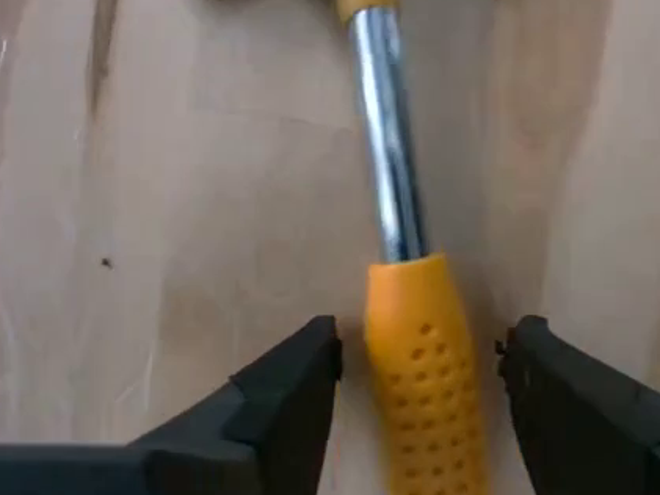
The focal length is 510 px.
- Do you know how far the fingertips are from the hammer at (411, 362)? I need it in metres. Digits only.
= 0.013
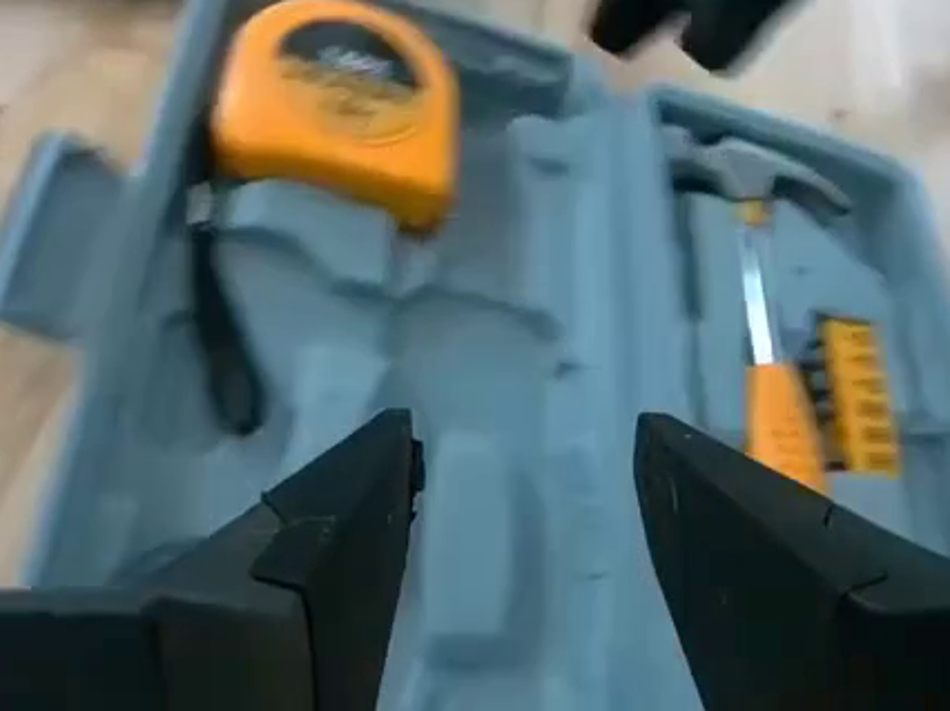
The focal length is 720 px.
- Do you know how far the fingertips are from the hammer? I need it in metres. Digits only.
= 0.175
